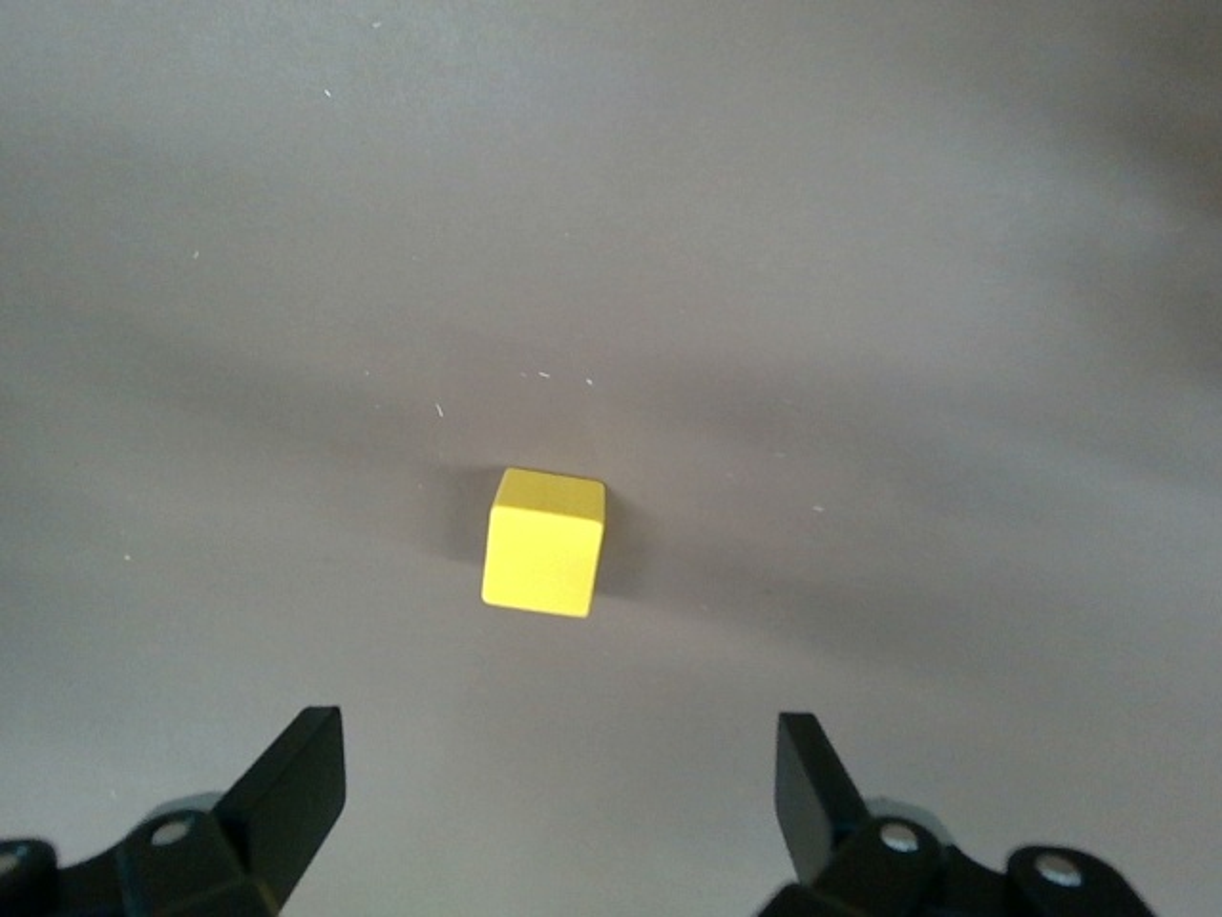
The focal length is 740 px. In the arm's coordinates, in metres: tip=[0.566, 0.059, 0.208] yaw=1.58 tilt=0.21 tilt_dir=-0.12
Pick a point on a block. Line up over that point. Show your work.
Block: at (548, 516)
Where the gripper would land: (600, 447)
Error right in the image: about -0.021 m
Error up in the image: about -0.018 m
Image right, in the arm's axes = (cos(yaw), sin(yaw)) = (cos(1.58), sin(1.58)) = (-0.009, 1.000)
Image up, in the arm's axes = (-sin(yaw), cos(yaw)) = (-1.000, -0.009)
Move = error right * image right + error up * image up = -0.021 * (-0.009, 1.000) + (-0.018) * (-1.000, -0.009) = (0.018, -0.021) m
Goal = tip + move = (0.566, 0.059) + (0.018, -0.021) = (0.584, 0.038) m
Length of the move = sqrt(0.018^2 + (-0.021)^2) = 0.028 m
Lined up before the move (within 0.02 m)? 0.028 >= 0.02, so no
